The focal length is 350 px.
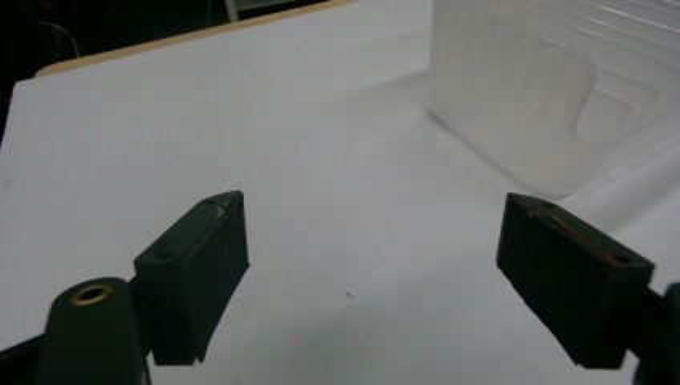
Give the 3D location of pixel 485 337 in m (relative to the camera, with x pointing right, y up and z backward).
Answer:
(0.068, -0.068, -0.164)

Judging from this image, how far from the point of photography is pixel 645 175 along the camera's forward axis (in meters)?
0.23

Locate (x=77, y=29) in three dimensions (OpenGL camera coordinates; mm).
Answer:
(-1095, 681, -1440)

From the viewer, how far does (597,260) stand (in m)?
0.07

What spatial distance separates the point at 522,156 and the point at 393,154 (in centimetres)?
8.4

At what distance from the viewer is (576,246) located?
0.234 ft

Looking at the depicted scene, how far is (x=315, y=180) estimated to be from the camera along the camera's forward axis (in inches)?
9.39

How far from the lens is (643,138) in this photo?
0.22m

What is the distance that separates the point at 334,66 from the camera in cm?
34.3

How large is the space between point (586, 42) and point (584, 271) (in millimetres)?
284

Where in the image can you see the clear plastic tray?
(514,89)

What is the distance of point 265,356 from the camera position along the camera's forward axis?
16.1 centimetres

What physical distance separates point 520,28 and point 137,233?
246mm

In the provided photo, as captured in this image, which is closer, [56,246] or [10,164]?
[56,246]

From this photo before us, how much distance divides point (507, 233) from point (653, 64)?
254mm

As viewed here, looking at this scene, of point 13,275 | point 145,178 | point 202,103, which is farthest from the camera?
point 202,103

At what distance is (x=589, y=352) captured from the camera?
70 mm

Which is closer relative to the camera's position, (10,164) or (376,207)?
(376,207)
